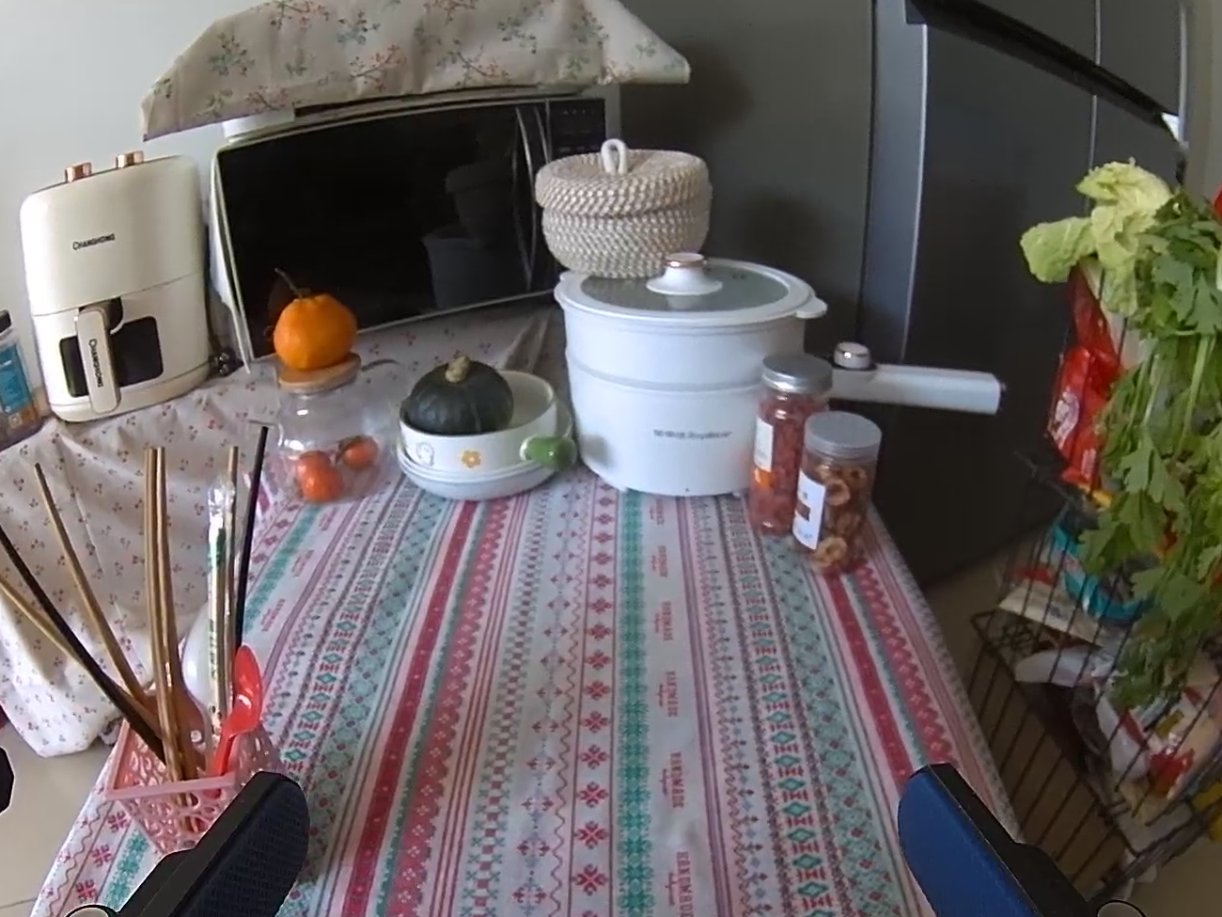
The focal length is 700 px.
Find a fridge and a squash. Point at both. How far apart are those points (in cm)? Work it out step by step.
Fridge: pixel (894, 100), depth ≈ 56.0 cm
Squash: pixel (461, 397), depth ≈ 61.7 cm
Offset in the image plane ≈ 54.0 cm
Depth offset = 61.7 - 56.0 = 5.7 cm
Total distance = sqrt(offset in the image plane^2 + depth offset^2) = sqrt(54.0^2 + 5.7^2) = 54.3 cm
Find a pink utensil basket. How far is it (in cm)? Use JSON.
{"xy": [173, 814], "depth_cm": 27.6}
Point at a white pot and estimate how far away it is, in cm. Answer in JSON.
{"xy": [664, 355], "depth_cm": 54.7}
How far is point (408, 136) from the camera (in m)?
0.632
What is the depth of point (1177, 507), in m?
0.256
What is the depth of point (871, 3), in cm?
51.6
